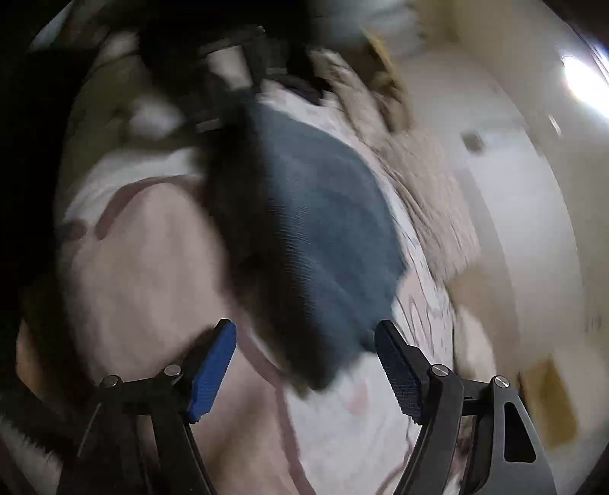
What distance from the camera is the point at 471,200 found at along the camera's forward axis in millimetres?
1071

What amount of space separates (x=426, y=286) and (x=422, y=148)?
70.6 centimetres

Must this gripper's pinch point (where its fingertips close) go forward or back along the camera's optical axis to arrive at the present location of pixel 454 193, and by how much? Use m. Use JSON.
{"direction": "forward", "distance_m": 0.738}

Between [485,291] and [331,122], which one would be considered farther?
[485,291]

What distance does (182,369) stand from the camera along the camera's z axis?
0.225 ft

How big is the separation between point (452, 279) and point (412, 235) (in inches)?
17.29

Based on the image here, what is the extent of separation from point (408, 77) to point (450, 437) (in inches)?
68.41

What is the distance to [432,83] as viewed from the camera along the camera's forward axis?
100.5 centimetres

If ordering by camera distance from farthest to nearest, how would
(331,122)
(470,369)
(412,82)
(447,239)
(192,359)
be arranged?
1. (412,82)
2. (447,239)
3. (470,369)
4. (331,122)
5. (192,359)

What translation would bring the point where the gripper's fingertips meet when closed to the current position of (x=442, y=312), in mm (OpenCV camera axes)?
(367, 105, 420)

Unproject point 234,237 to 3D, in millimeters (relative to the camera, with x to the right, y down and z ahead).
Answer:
(-41, -13, 128)

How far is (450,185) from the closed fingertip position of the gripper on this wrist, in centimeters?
104.5

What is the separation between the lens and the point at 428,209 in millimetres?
834

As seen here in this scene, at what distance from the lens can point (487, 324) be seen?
2.884 ft

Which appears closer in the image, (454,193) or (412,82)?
(454,193)

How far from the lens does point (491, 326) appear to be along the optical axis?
2.925 ft

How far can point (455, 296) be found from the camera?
0.899 metres

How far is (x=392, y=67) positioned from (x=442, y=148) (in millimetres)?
486

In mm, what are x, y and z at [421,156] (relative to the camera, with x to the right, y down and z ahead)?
(493, -445, 847)

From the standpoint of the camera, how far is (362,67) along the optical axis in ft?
2.598

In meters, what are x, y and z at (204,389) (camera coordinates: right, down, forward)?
(-0.035, 0.045, 0.067)

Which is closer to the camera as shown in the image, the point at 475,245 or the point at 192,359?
the point at 192,359

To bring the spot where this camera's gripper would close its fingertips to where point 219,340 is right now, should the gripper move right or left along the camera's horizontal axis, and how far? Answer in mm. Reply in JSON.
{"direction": "left", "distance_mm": 38}

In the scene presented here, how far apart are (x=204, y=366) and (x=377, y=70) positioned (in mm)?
1300

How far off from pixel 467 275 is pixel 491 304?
0.884 feet

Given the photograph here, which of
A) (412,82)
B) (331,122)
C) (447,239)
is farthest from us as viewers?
(412,82)

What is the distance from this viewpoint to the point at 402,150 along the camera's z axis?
2.778 ft
